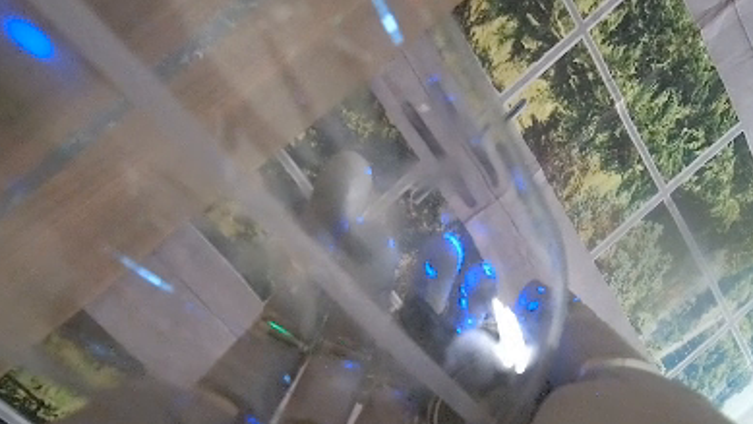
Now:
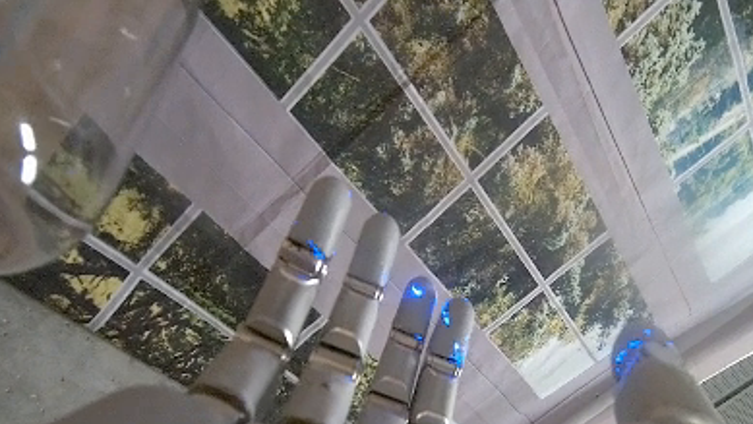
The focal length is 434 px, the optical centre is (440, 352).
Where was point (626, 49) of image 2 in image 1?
[599, 262]
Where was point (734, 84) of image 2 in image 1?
[707, 290]
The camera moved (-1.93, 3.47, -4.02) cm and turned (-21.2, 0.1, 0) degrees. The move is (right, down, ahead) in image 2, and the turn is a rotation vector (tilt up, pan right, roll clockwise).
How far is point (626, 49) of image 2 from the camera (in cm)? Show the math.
In image 1: (599, 262)
Lens distortion: small, but non-square pixels can throw off triangulation
Depth by eye ≈ 50.3 cm
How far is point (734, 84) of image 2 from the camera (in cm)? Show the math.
In image 1: (707, 290)
Lens distortion: small, but non-square pixels can throw off triangulation
Depth by eye ≈ 54.5 cm
